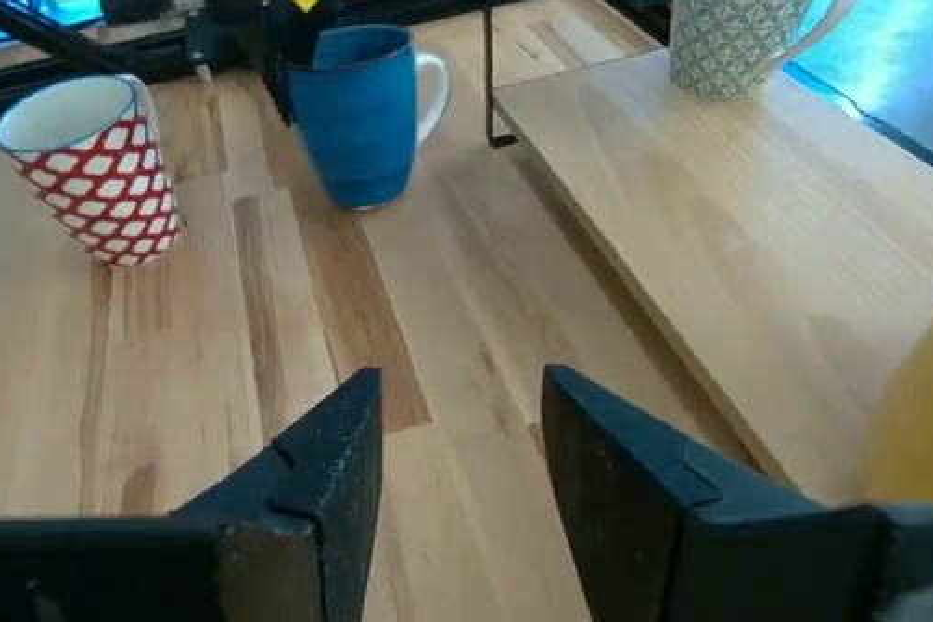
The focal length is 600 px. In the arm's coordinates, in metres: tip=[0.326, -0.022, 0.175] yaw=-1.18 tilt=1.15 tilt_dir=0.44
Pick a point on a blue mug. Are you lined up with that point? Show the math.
Blue mug: pixel (353, 93)
Spot straight below the gripper: below the image
Offset right in the image ≈ -0.052 m
Offset up in the image ≈ 0.275 m
Image right, in the arm's axes = (cos(yaw), sin(yaw)) = (cos(-1.18), sin(-1.18)) = (0.381, -0.925)
Image up, in the arm's axes = (-sin(yaw), cos(yaw)) = (0.925, 0.381)
Move = offset right · image right + offset up · image up = -0.052 · (0.381, -0.925) + 0.275 · (0.925, 0.381) = (0.235, 0.153) m
Target = tip + move = (0.326, -0.022) + (0.235, 0.153) = (0.561, 0.131) m
Length of the move = √(0.235² + 0.153²) = 0.280 m
Lined up (within 0.02 m)? 0.280 ≥ 0.02, so no
